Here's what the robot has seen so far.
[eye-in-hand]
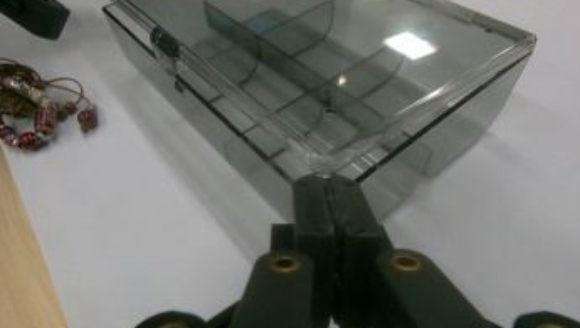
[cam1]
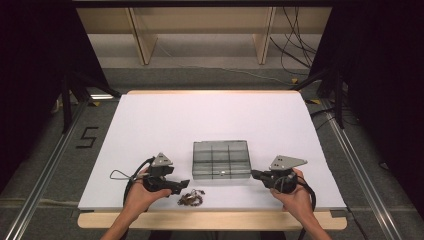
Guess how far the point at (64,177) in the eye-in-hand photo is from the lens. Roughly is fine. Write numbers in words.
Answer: one hundred eighty-seven millimetres
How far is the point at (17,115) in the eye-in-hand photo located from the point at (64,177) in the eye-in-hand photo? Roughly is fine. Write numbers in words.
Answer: fifty-six millimetres
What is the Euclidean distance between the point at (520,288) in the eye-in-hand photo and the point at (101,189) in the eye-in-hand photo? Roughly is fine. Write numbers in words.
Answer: one hundred ninety millimetres
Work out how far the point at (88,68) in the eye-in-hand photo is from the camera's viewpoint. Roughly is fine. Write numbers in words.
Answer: two hundred forty-nine millimetres
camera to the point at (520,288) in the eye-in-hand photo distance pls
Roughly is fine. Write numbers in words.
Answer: one hundred thirty-eight millimetres
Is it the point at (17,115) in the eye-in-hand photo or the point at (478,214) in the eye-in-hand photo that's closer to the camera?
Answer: the point at (478,214) in the eye-in-hand photo
